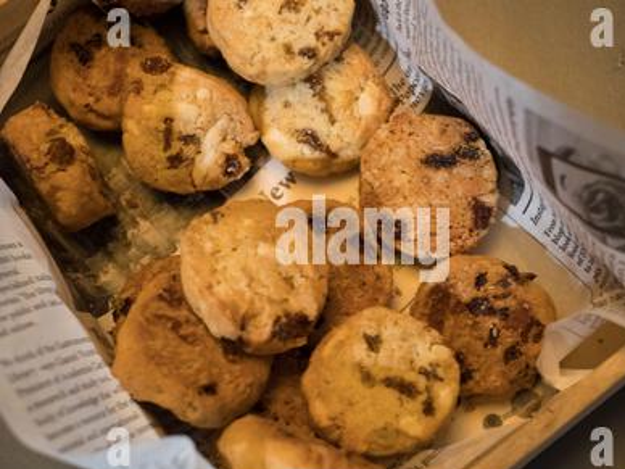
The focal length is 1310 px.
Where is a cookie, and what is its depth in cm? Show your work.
Pixel: (184, 356)
Endpoints: (132, 303), (237, 416)
Size in the image = sqrt((237 - 132)^2 + (416 - 303)^2) = 154 px
True size: about 5.6 cm
Depth = focal length * true size / size in the image = 1310 * 5.6 / 154 = 47.6 cm
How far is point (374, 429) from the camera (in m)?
0.470
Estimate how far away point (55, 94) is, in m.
0.551
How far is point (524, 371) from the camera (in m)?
0.502
